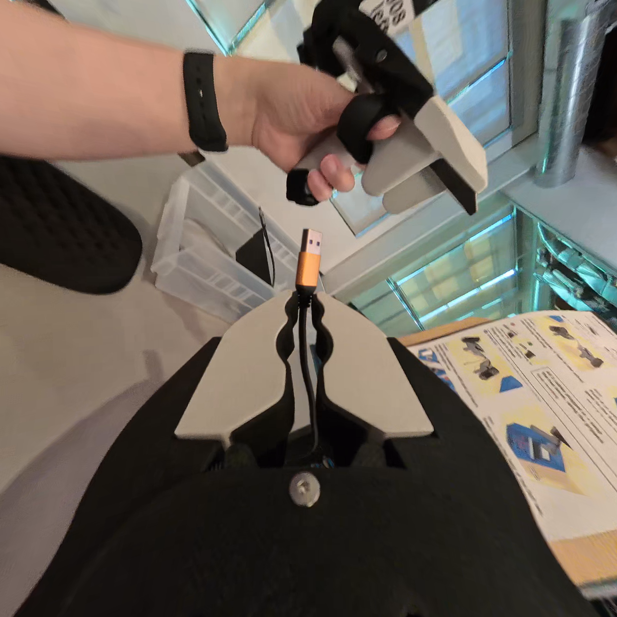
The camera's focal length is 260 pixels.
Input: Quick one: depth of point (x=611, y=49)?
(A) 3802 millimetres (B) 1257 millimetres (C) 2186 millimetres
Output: C
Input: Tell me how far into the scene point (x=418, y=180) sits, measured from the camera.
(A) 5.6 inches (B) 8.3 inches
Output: B
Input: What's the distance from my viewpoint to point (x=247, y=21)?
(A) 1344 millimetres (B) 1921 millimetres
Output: B
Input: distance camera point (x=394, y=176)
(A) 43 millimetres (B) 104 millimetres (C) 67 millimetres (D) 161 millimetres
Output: D
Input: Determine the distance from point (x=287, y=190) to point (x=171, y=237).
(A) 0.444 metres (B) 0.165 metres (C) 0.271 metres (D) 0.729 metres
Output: B
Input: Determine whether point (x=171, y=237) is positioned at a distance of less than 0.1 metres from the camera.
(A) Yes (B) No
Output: B
